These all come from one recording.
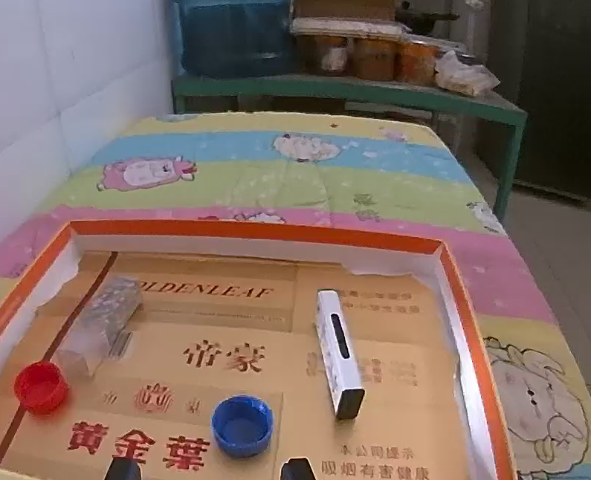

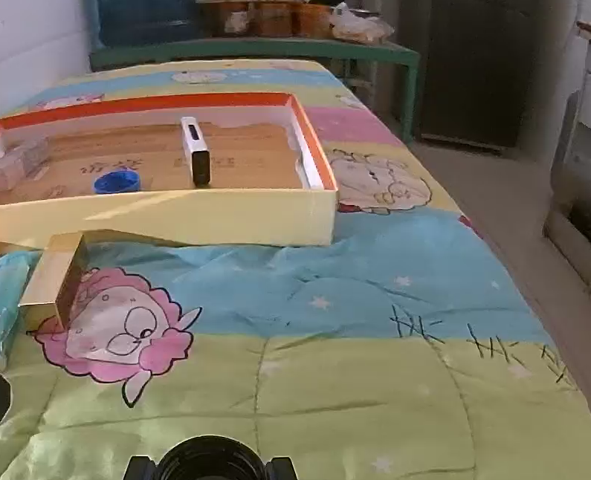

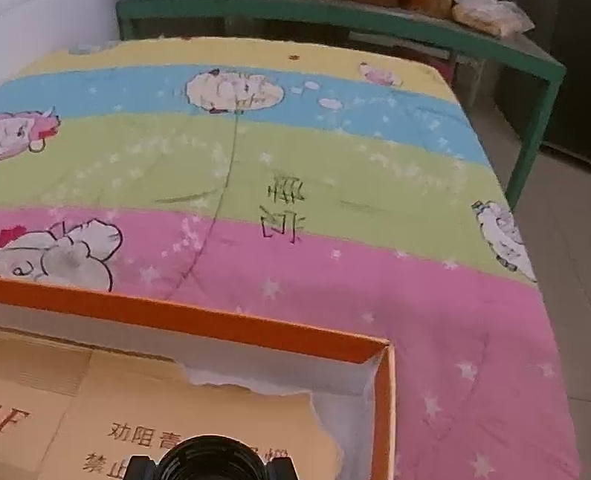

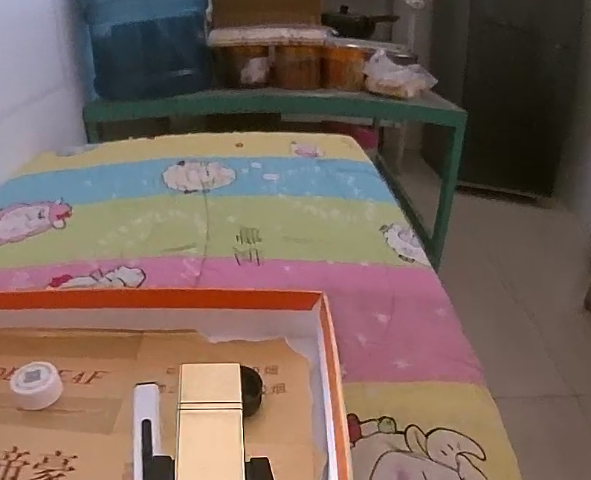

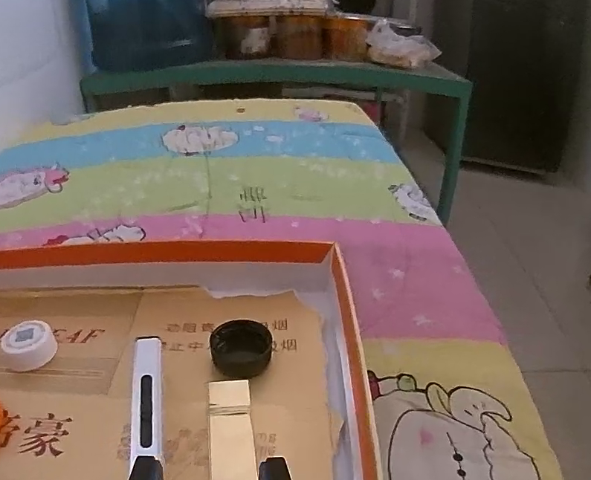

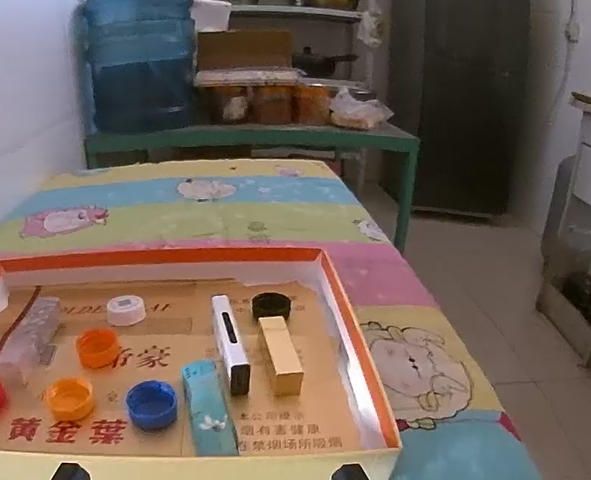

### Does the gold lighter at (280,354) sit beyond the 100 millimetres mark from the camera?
Yes.

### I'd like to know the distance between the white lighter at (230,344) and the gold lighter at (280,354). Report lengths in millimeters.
The straight-line distance between the white lighter at (230,344) and the gold lighter at (280,354) is 33 millimetres.

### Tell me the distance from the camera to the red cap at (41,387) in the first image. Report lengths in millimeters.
The estimated depth of the red cap at (41,387) in the first image from the camera is 225 millimetres.

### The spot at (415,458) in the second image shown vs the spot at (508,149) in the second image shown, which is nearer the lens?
Of the spot at (508,149) in the second image shown and the spot at (415,458) in the second image shown, the one nearer the lens is the spot at (415,458) in the second image shown.

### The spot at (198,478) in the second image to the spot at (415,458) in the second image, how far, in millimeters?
From the spot at (198,478) in the second image to the spot at (415,458) in the second image it is 79 millimetres.

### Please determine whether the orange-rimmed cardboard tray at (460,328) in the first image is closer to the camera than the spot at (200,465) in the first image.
No.

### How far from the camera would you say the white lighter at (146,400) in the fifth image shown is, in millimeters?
The distance between the lens and the white lighter at (146,400) in the fifth image shown is 160 millimetres.

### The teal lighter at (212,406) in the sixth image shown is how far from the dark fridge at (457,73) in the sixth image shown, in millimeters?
The distance separating the dark fridge at (457,73) in the sixth image shown and the teal lighter at (212,406) in the sixth image shown is roughly 2066 millimetres.

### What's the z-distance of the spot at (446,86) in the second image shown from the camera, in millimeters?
The camera sees the spot at (446,86) in the second image shown at a depth of 2018 millimetres.

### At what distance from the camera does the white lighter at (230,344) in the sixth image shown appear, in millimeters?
Along the camera's viewing axis, the white lighter at (230,344) in the sixth image shown is 278 millimetres out.

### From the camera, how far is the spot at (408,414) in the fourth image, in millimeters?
The distance between the lens and the spot at (408,414) in the fourth image is 234 millimetres.

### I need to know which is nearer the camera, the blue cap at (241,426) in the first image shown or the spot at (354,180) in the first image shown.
Between the spot at (354,180) in the first image shown and the blue cap at (241,426) in the first image shown, the nearer to the camera turns out to be the blue cap at (241,426) in the first image shown.

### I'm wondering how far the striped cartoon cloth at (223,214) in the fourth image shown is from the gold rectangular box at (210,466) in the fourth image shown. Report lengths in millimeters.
Measured in 3D, the distance from the gold rectangular box at (210,466) in the fourth image shown to the striped cartoon cloth at (223,214) in the fourth image shown is 344 millimetres.

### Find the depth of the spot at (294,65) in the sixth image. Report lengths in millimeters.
The spot at (294,65) in the sixth image appears at a camera distance of 2124 millimetres.

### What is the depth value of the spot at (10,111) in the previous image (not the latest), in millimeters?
The z-distance from the camera to the spot at (10,111) in the previous image (not the latest) is 584 millimetres.

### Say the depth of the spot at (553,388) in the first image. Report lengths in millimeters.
Along the camera's viewing axis, the spot at (553,388) in the first image is 261 millimetres out.

